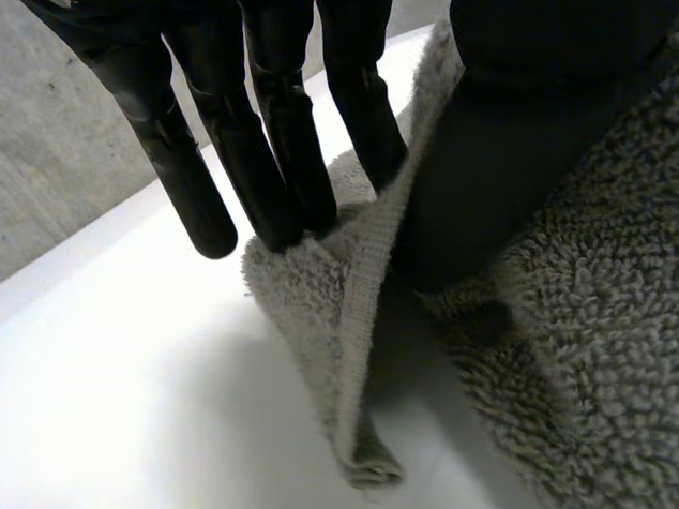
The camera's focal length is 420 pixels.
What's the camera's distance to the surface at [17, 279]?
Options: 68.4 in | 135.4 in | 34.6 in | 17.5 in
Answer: 17.5 in
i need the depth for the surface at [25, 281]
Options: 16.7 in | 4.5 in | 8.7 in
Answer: 16.7 in
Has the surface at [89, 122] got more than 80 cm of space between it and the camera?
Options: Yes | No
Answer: No
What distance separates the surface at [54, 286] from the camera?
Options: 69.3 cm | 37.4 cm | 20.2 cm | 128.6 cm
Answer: 37.4 cm
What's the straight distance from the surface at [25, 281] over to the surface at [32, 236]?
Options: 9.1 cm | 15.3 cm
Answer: 9.1 cm
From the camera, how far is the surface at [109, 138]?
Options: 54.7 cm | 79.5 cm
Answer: 54.7 cm
